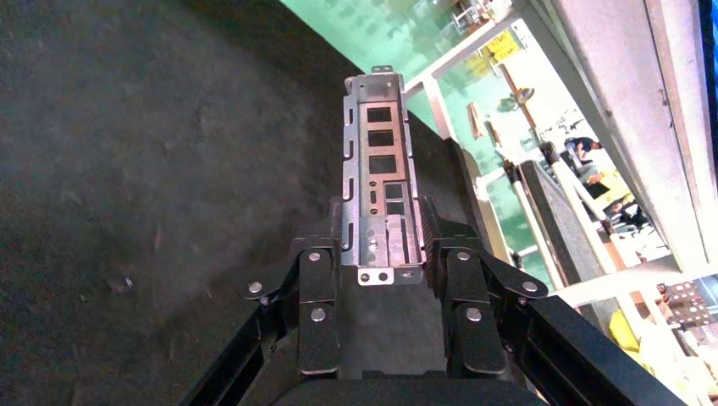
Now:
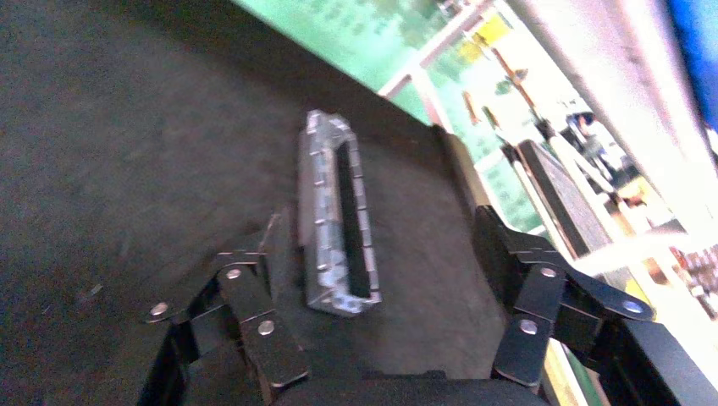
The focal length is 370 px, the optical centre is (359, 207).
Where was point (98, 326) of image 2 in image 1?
[130, 319]
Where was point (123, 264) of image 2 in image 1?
[156, 256]
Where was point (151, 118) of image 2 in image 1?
[189, 107]
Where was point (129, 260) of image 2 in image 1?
[162, 253]
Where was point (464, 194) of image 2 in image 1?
[472, 211]
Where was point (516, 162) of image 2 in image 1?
[517, 181]
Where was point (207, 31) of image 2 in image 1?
[245, 23]
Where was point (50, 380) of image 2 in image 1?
[83, 371]
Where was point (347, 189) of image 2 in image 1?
moved
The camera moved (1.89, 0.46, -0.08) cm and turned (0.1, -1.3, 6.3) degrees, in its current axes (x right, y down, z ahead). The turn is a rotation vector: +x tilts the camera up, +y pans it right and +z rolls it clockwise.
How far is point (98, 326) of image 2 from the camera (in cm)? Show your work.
In image 1: (130, 319)
Lens distortion: small
Corrected for the turn = (130, 319) rotated by (-0.1, 1.3, -6.3) degrees = (155, 342)
Parallax in x = 155 - 98 = 57 px
Pixels from centre = 155 - 359 = -204 px
Depth = (focal length * move right - pixels from centre * move ahead) / parallax = (370 * 1.89 - (-204) * (-0.08)) / 57 = (699.3 - 16.32) / 57 = 682.98 / 57 = 12.0 cm
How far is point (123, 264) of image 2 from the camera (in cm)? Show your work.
In image 1: (156, 256)
Lens distortion: small
Corrected for the turn = (156, 256) rotated by (-0.1, 1.3, -6.3) degrees = (173, 277)
Parallax in x = 173 - 123 = 50 px
Pixels from centre = 173 - 359 = -186 px
Depth = (focal length * move right - pixels from centre * move ahead) / parallax = (370 * 1.89 - (-186) * (-0.08)) / 50 = (699.3 - 14.88) / 50 = 684.42 / 50 = 13.7 cm
